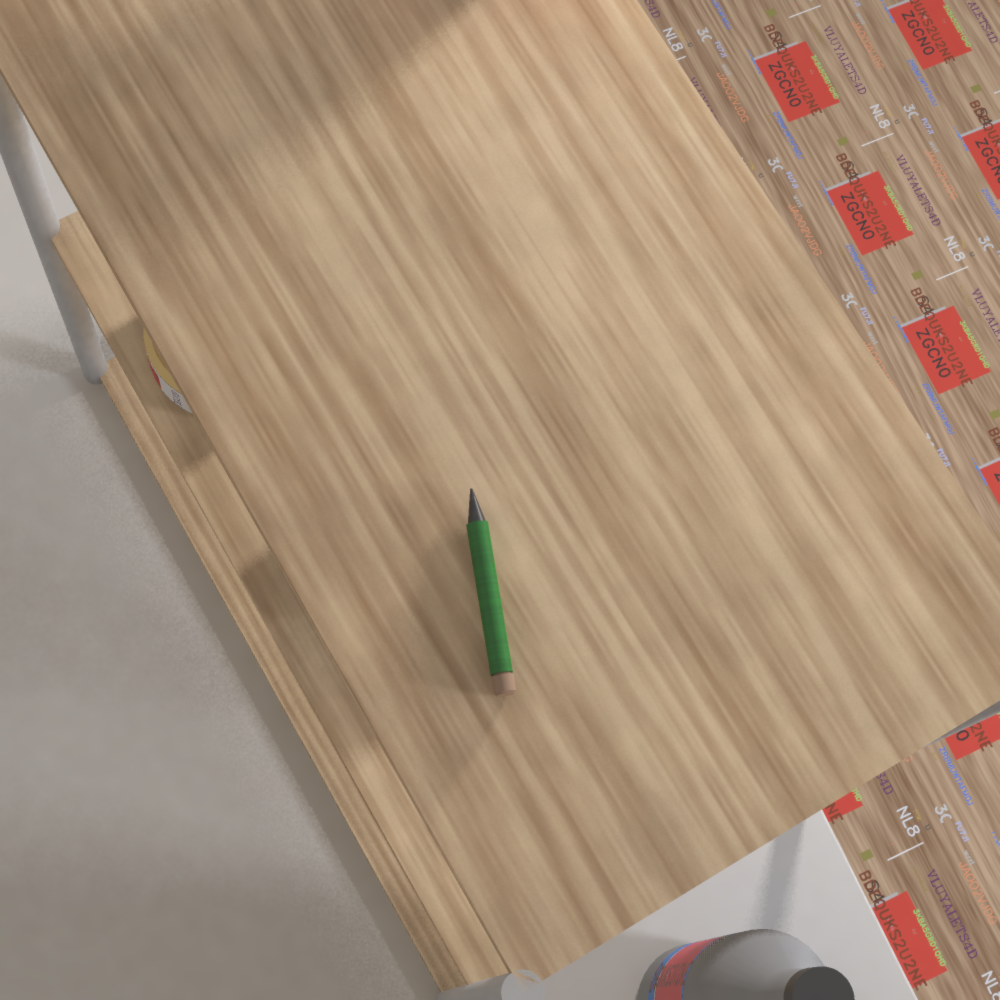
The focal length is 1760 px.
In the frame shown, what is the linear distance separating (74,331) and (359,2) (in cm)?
39.4

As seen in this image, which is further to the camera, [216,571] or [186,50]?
[216,571]

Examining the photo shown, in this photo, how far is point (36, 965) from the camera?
1087 millimetres

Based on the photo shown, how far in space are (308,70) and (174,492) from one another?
1.486 feet

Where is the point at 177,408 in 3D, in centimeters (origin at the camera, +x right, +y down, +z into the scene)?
(-17.5, -5.0, 95.6)

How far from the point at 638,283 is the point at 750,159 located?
150.4cm

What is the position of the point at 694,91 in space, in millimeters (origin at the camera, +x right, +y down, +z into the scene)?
(87, -184, 792)

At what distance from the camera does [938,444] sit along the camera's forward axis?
212.1 centimetres

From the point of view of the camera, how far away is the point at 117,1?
777 millimetres

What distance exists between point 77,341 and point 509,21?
442mm

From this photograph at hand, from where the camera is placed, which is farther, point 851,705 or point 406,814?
point 406,814

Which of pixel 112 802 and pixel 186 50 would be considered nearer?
pixel 186 50

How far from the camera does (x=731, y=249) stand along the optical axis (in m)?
0.771

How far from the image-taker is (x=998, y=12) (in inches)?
90.63

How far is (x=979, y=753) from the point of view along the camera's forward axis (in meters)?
2.017

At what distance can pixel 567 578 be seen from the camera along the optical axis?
28.41 inches

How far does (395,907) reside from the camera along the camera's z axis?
3.628ft
